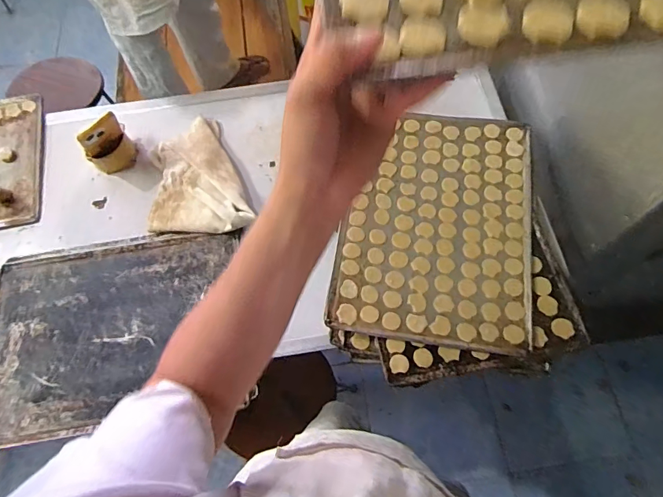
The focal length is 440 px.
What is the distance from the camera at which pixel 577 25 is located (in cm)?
28.7

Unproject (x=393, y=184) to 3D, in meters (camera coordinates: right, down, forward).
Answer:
(0.117, -0.121, 0.833)

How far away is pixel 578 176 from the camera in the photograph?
32.58 inches

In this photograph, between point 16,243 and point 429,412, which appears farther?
point 429,412

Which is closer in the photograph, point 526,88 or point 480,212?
point 480,212

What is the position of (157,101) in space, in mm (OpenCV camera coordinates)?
(-415, -352, 1055)

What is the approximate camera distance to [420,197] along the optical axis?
82.5cm

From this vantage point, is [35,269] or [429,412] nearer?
[35,269]

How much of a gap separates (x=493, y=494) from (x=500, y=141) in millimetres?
1178

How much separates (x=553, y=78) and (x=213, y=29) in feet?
3.839

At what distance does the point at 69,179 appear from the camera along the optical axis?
92.4 cm

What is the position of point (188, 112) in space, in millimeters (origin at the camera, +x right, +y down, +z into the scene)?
(-335, -318, 1034)

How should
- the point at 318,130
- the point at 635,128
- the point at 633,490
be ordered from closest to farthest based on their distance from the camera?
the point at 318,130 → the point at 635,128 → the point at 633,490

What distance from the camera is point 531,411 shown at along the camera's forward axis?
146.7cm

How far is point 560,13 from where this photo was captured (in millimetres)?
292

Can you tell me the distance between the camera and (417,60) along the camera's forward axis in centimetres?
28.9

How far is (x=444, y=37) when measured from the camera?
292mm

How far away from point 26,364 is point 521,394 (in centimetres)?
140.4

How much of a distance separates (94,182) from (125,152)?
0.300 feet

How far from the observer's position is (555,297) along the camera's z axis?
73.5 centimetres

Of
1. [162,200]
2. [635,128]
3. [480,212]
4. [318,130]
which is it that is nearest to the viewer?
[318,130]

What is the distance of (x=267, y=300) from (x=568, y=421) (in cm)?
142.9

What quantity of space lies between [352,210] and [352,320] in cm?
21.0
